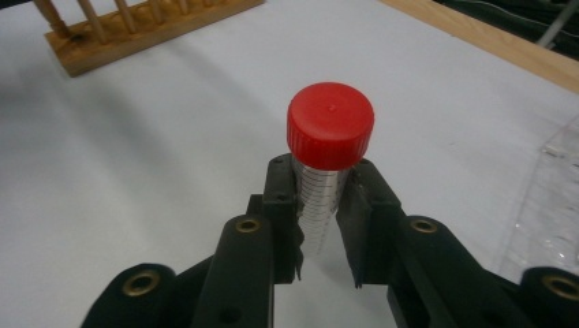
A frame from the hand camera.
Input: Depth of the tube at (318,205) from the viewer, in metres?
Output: 0.088 m.
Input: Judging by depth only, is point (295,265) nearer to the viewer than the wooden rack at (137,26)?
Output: Yes.
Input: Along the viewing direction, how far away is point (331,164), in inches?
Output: Maybe 2.6 in.
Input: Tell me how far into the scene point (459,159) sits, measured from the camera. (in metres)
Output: Depth: 0.238 m.
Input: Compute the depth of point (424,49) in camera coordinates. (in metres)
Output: I'd estimate 0.323 m.
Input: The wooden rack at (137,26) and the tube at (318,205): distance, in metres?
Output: That's roughly 0.330 m.
